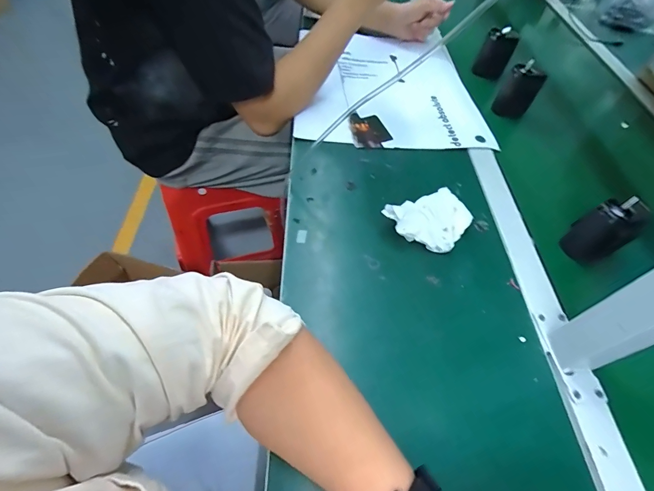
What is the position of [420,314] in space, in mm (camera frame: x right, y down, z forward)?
(109, 80, 401)

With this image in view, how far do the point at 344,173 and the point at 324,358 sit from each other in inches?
12.04

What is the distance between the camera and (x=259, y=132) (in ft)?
1.998

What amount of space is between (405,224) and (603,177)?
728 mm

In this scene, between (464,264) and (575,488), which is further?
(464,264)

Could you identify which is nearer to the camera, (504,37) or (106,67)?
(106,67)

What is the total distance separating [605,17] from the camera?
1.023 m

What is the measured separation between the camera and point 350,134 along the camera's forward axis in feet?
1.902

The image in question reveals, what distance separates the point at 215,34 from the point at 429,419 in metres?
0.657

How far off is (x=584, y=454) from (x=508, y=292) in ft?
0.568

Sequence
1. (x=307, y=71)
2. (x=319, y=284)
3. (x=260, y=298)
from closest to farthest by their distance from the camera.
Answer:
(x=260, y=298) < (x=319, y=284) < (x=307, y=71)

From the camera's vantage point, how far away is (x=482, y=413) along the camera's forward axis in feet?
1.176

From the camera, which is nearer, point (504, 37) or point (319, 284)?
point (319, 284)

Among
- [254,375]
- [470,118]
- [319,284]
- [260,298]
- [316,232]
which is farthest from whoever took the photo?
[470,118]

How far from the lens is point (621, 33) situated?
1.015m

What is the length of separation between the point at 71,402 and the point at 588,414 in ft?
1.444

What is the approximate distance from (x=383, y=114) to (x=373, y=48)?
247mm

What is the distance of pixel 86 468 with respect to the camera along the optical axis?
19.9cm

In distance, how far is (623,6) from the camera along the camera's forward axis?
1.014 m

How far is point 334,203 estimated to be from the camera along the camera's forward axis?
1.604 ft

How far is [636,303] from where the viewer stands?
0.943 feet

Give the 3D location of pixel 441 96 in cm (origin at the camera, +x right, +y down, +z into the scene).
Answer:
(22.4, -29.2, 67.4)

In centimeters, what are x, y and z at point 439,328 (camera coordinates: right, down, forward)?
(12.9, 9.4, 39.4)
